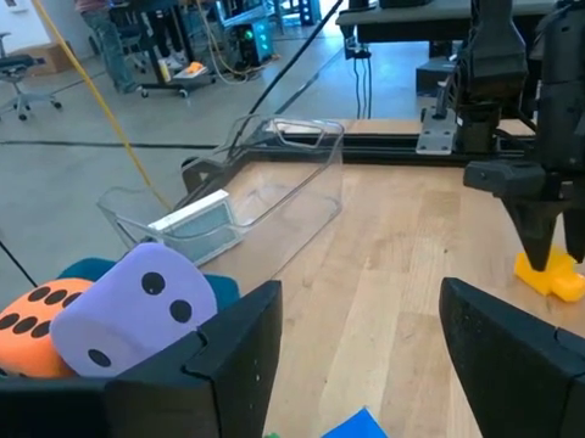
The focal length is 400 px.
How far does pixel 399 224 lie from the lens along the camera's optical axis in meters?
0.466

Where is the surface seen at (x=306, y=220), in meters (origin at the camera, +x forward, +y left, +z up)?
(0.502, -0.019, -0.002)

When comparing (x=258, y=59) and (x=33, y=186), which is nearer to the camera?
(x=33, y=186)

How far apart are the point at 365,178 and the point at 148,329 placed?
39.2cm

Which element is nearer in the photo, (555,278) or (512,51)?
(555,278)

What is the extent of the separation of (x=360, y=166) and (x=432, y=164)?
107mm

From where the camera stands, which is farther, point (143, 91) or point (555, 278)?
point (143, 91)

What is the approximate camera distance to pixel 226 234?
466mm

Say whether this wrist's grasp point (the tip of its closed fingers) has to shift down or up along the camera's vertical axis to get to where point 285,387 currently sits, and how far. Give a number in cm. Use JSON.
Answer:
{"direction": "down", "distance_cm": 11.5}

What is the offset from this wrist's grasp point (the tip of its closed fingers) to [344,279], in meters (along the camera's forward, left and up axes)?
(0.297, -0.036, -0.042)

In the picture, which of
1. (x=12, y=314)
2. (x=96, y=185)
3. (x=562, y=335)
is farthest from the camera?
(x=96, y=185)

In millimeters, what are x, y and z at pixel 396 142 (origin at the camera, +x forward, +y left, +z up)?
(613, -165, 120)

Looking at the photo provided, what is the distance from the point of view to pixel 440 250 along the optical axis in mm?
416

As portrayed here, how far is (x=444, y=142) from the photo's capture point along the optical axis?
1.860 ft

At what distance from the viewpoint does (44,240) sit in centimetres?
227.8

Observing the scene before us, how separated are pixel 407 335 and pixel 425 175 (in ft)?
0.924

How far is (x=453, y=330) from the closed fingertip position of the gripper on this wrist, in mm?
27

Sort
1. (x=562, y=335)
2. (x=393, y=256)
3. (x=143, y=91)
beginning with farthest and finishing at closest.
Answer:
(x=143, y=91), (x=393, y=256), (x=562, y=335)

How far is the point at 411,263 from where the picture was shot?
406 millimetres

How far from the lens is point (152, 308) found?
0.856 ft

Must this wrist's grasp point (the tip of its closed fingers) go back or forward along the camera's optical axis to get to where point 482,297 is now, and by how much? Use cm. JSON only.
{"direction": "back", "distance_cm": 2.2}

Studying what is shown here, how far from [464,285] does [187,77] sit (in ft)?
15.058

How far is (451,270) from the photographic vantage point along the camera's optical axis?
15.24 inches

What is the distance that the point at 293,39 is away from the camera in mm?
5234

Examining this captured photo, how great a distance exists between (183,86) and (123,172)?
1.728 metres

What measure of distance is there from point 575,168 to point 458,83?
0.830ft

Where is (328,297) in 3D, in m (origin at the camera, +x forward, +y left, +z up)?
(0.387, -0.036, -0.078)
